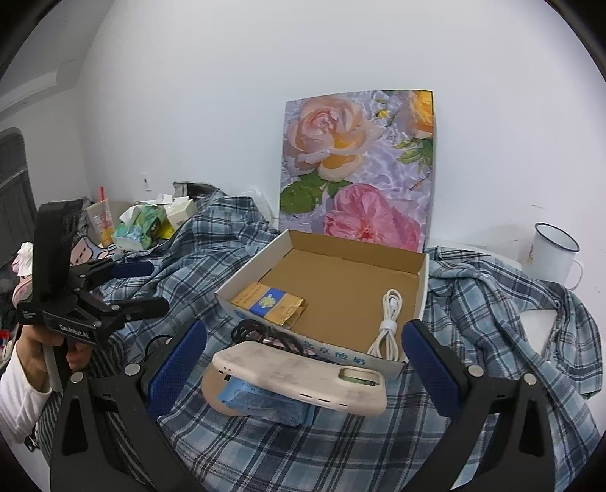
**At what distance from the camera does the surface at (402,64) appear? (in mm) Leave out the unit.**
304

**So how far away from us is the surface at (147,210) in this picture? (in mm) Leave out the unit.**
490

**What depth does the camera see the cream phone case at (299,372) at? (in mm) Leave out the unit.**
177

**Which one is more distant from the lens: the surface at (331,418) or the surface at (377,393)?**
surface at (331,418)

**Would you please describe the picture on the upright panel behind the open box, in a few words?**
Pink, peach and yellow flowers

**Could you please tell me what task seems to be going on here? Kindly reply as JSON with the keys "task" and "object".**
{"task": "picking up or placing an item near an open box", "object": "cream phone case"}

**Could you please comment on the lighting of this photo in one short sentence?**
The scene is evenly lit, with a pale wall and no harsh shadows.

